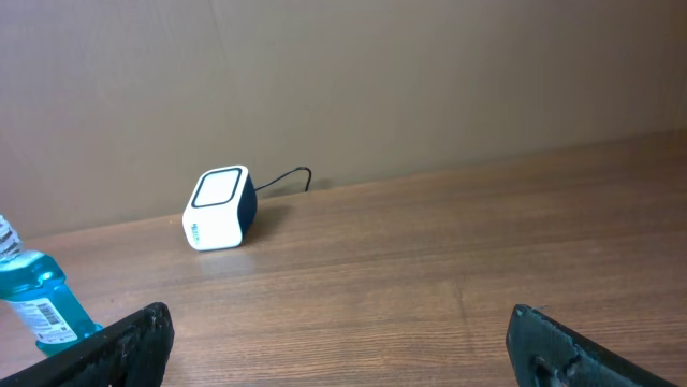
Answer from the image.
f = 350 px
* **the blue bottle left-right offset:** 27.6 centimetres to the left.
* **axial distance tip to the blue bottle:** 17.2 centimetres.
